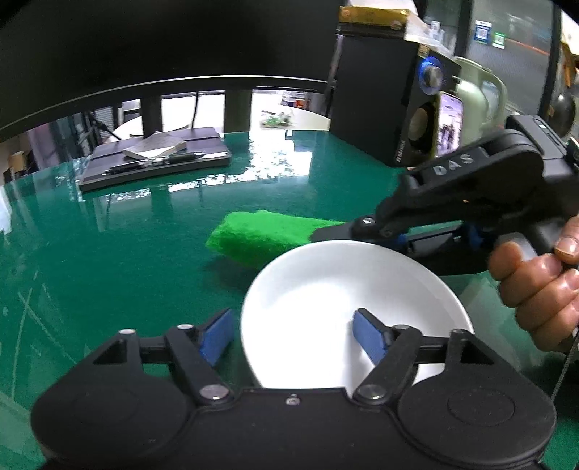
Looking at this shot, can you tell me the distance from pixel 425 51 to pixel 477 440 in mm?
476

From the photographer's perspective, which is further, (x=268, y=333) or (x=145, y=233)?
(x=145, y=233)

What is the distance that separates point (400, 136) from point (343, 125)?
0.151m

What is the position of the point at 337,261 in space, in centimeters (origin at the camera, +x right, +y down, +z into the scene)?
(2.5, 0.7, 15.5)

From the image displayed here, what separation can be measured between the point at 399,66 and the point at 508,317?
396 millimetres

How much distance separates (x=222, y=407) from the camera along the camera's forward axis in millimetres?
54

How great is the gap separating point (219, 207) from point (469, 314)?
0.858ft

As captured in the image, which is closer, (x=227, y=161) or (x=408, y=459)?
(x=408, y=459)

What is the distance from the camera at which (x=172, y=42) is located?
238mm

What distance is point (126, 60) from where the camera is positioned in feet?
0.736

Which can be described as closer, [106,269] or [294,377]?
[294,377]

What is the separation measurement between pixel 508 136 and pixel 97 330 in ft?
0.882

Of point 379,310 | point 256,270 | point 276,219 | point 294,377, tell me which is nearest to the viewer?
point 294,377

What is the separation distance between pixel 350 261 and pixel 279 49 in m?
0.329

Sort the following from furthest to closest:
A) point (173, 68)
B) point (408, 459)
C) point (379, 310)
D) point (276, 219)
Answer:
1. point (173, 68)
2. point (276, 219)
3. point (379, 310)
4. point (408, 459)

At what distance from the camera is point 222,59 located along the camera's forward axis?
28.3 cm

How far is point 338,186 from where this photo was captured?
342mm

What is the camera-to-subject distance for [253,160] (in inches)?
14.87

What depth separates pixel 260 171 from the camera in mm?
347

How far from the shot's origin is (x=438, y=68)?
0.326 metres

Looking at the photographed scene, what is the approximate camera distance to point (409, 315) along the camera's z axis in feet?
0.475

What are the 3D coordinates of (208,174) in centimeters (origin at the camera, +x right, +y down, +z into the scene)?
(-11.0, -9.8, 32.7)

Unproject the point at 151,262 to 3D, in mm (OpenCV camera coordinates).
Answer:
(-116, 10, 197)
